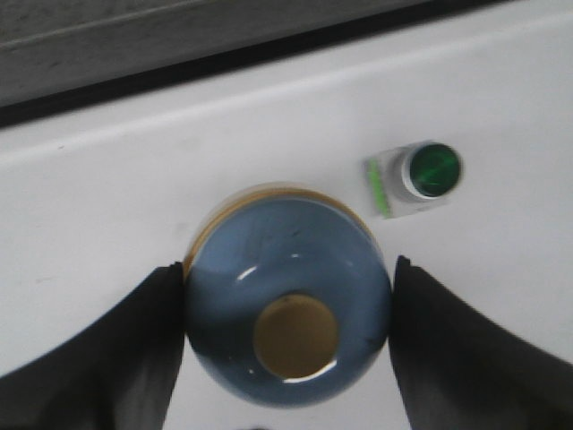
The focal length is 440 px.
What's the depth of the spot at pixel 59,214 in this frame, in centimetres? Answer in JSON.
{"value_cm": 26}
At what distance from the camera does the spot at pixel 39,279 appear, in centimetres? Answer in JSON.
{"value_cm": 26}
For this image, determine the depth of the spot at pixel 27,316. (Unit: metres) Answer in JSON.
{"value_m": 0.25}
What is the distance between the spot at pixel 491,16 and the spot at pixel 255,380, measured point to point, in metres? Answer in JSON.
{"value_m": 0.29}
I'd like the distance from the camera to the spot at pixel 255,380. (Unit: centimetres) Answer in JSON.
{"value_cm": 10}
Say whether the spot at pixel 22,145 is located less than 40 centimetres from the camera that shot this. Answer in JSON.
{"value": true}
